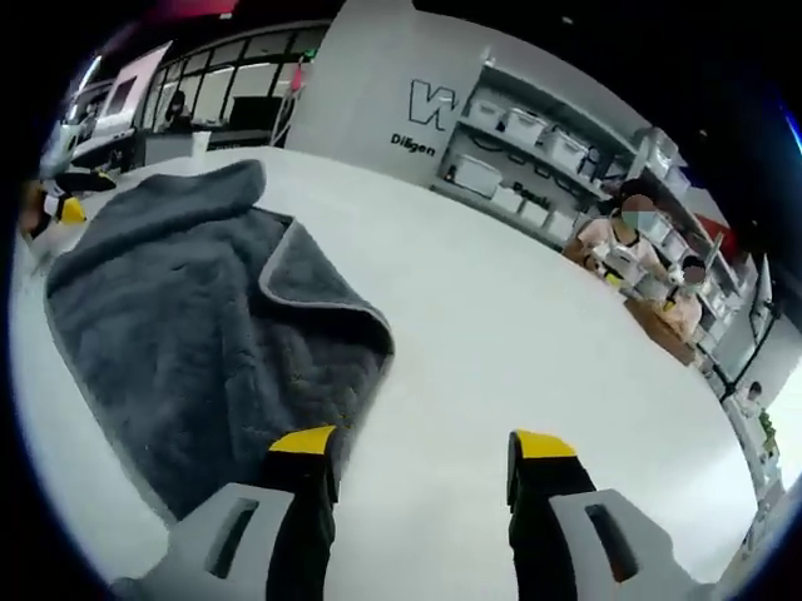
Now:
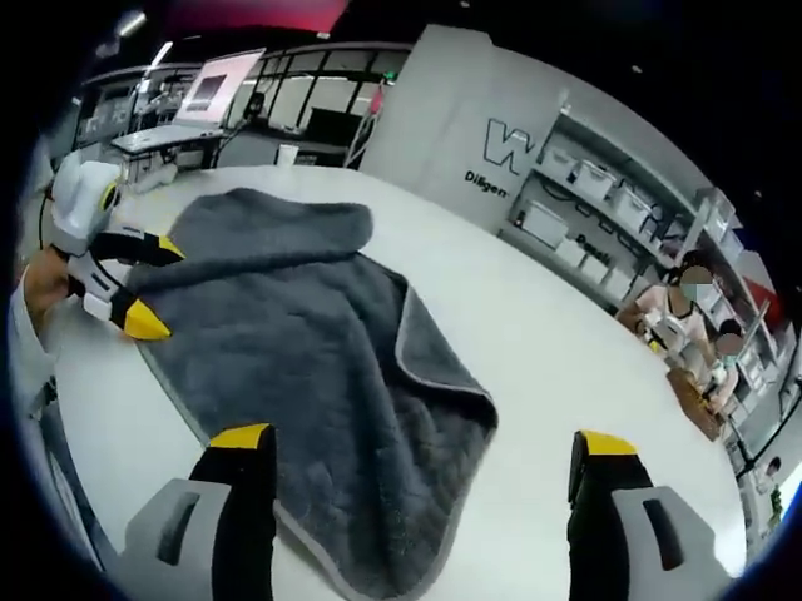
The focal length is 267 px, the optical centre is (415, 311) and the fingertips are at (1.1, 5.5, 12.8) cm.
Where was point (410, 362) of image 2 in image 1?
[281, 289]
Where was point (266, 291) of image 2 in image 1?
[155, 255]
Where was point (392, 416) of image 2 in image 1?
[253, 344]
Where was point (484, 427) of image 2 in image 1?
[378, 356]
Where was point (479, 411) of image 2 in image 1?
[367, 335]
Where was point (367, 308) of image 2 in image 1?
[249, 249]
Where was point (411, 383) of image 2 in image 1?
[278, 308]
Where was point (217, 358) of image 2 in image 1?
[103, 323]
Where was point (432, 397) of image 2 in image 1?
[309, 325]
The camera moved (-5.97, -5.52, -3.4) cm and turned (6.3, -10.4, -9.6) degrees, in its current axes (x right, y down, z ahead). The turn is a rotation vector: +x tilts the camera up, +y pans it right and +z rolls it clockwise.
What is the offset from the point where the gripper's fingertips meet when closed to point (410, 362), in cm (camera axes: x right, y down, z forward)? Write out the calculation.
Match in image 1: (281, 289)
Lens distortion: too large to triangulate
Depth ≈ 22.9 cm
Right of the camera = (x − centre x) × depth / focal length = (410 − 415) × 22.9 / 267 = -0.4 cm
Down from the camera = (y − centre y) × depth / focal length = (362 − 311) × 22.9 / 267 = 4.4 cm
Offset = (right, down, depth) − fingertips = (-0.4, 4.4, 22.9) − (1.1, 5.5, 12.8) = (-1.5, -1.1, 10.1) cm
Would the fingertips close on that exact spot? no
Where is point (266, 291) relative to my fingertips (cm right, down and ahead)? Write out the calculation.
Match in image 1: (155, 255)
Lens distortion: too large to triangulate
Depth ≈ 25.4 cm
Right of the camera ≈ -16.1 cm
Down from the camera ≈ -2.2 cm
Offset = (right, down, depth) − fingertips = (-16.1, -2.2, 25.4) − (1.1, 5.5, 12.8) = (-17.2, -7.7, 12.6) cm
Would the fingertips close on that exact spot? no
